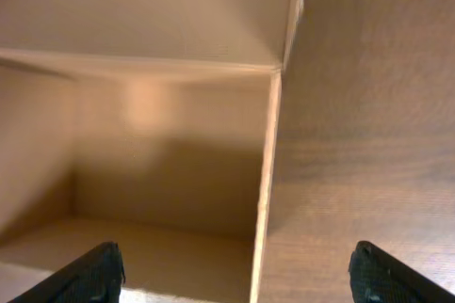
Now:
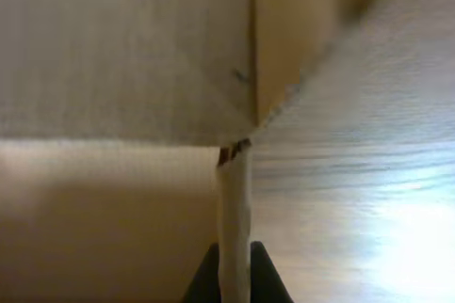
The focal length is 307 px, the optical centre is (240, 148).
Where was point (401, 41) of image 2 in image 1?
[384, 77]
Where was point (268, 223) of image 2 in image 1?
[303, 205]
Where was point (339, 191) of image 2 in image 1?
[354, 180]
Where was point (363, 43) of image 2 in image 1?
[360, 78]
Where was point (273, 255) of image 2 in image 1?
[307, 233]
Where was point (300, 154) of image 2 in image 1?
[325, 151]
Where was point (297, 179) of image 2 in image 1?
[323, 169]
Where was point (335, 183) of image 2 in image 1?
[351, 173]
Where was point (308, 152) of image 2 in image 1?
[330, 150]
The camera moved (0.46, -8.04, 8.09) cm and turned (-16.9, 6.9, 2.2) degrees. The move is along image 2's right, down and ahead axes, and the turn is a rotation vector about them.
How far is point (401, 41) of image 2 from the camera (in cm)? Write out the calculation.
Match in image 1: (384, 77)
Lens distortion: small
Corrected for the turn = (384, 77) rotated by (16.9, -6.9, -2.2) degrees = (351, -28)
Parallax in y = -28 - 41 = -69 px
Pixels from centre = -28 - 148 = -176 px
Depth = (focal length * move down - pixels from centre * move ahead) / parallax = (307 * (-8.04) - (-176) * 8.09) / (-69) = (-2468.28 - (-1423.84)) / (-69) = -1044.44 / (-69) = 15.1 cm
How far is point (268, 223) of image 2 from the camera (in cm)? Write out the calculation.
Match in image 1: (303, 205)
Lens distortion: small
Corrected for the turn = (303, 205) rotated by (16.9, -6.9, -2.2) degrees = (265, 112)
Parallax in y = 112 - 223 = -111 px
Pixels from centre = 112 - 148 = -36 px
Depth = (focal length * move down - pixels from centre * move ahead) / parallax = (307 * (-8.04) - (-36) * 8.09) / (-111) = (-2468.28 - (-291.24)) / (-111) = -2177.04 / (-111) = 19.6 cm
